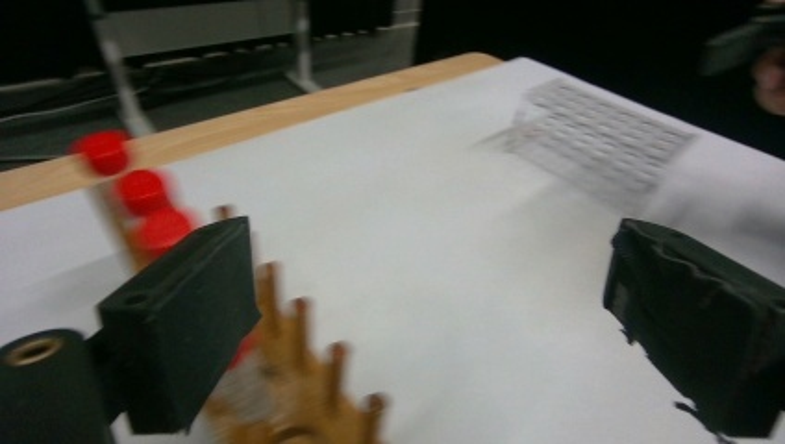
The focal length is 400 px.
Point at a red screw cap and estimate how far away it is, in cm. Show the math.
Location: (165, 226)
Edge pixels: (139, 246), (183, 213)
Size in pixels = sqrt((183 - 139)^2 + (246 - 213)^2) = 55 px
Physical size ≈ 1.9 cm
Distance = focal length * physical size / size in pixels = 400 * 1.9 / 55 = 13.8 cm
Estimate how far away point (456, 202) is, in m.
0.39
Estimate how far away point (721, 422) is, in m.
0.06
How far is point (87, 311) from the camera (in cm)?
26.2
